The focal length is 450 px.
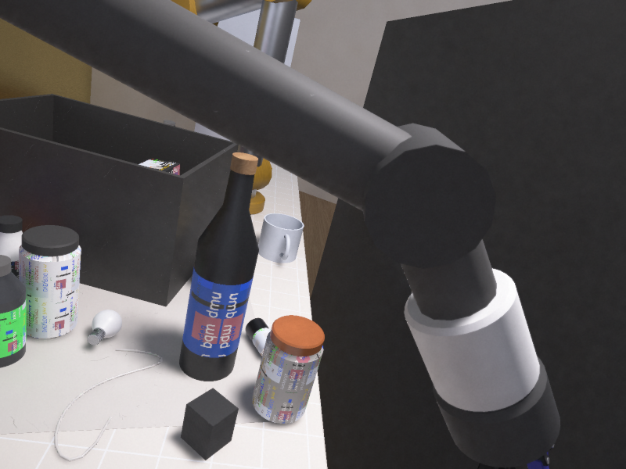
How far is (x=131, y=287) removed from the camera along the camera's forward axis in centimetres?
72.7

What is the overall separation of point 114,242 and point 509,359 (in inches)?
24.29

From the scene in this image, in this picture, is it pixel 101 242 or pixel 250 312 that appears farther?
pixel 250 312

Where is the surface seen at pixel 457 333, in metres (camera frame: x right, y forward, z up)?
(0.077, 0.241, -0.053)

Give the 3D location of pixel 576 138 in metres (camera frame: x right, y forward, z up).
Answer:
(0.299, 0.515, 0.109)

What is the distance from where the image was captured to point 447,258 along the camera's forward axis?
0.723 feet

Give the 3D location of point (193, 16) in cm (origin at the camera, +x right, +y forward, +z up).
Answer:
(-5.6, 21.5, 10.4)

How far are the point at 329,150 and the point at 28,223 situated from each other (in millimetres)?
668

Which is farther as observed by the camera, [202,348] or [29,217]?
[29,217]

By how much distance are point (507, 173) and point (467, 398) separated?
46.1 centimetres

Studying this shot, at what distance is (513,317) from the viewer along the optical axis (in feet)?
0.805

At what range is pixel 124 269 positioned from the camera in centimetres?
71.7

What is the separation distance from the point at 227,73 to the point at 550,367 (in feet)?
1.500

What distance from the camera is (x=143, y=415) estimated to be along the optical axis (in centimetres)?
53.0

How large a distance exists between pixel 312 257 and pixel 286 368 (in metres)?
2.428

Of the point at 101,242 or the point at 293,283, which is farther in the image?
the point at 293,283

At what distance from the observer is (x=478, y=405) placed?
10.27 inches

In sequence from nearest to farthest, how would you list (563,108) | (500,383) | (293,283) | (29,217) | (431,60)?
(500,383)
(563,108)
(29,217)
(293,283)
(431,60)

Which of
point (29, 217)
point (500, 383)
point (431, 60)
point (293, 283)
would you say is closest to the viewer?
point (500, 383)

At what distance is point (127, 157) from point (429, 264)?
88.1 cm

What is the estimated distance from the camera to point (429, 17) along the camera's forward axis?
113.1 cm

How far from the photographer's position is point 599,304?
1.432ft

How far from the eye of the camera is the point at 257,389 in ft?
1.853
